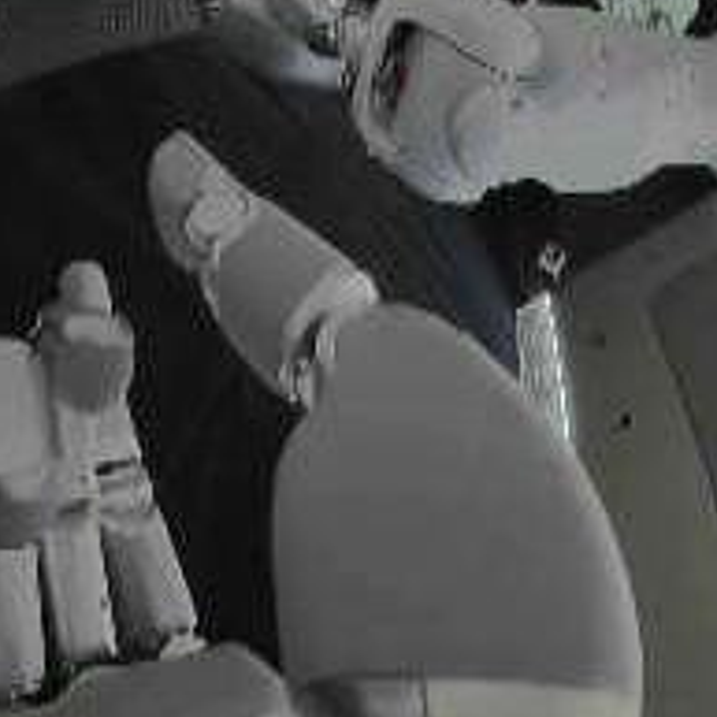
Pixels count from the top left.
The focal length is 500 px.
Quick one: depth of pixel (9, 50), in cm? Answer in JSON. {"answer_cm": 27.1}
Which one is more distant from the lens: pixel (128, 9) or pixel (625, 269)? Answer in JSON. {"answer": "pixel (625, 269)"}
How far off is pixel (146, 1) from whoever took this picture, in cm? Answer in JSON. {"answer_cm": 40.2}
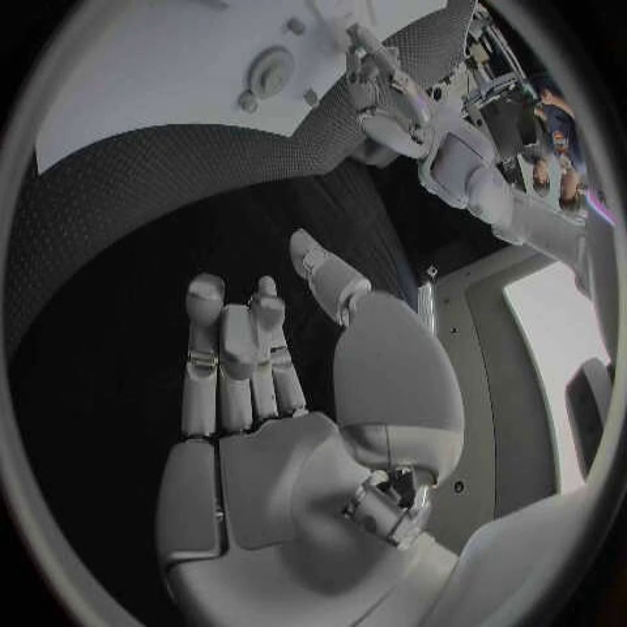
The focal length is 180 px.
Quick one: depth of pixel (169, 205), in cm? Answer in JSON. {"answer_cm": 21.1}
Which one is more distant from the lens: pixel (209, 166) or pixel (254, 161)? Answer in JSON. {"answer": "pixel (254, 161)"}
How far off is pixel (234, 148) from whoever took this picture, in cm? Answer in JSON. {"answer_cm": 22.5}
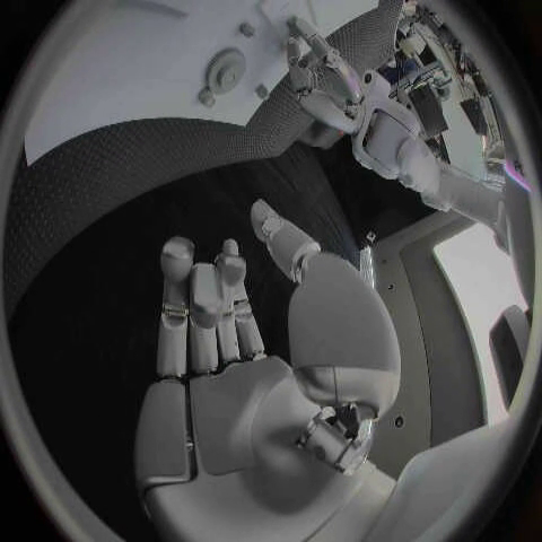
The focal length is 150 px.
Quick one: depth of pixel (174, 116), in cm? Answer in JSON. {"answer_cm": 14.9}
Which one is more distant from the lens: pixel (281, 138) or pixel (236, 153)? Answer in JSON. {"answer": "pixel (281, 138)"}
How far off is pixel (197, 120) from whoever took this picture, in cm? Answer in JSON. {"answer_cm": 19.2}
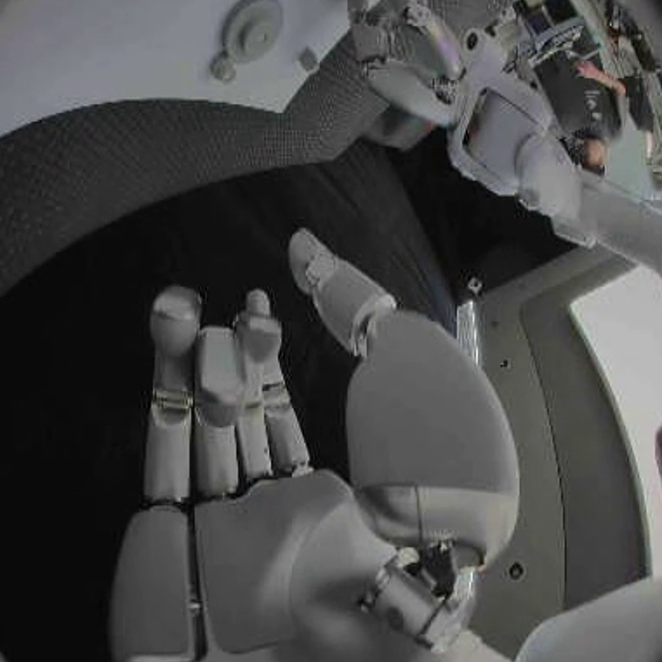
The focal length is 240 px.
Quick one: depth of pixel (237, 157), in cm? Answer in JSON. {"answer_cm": 32.6}
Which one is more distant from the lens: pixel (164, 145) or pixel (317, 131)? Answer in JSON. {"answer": "pixel (317, 131)"}
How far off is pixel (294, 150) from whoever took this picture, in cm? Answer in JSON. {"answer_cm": 46.6}
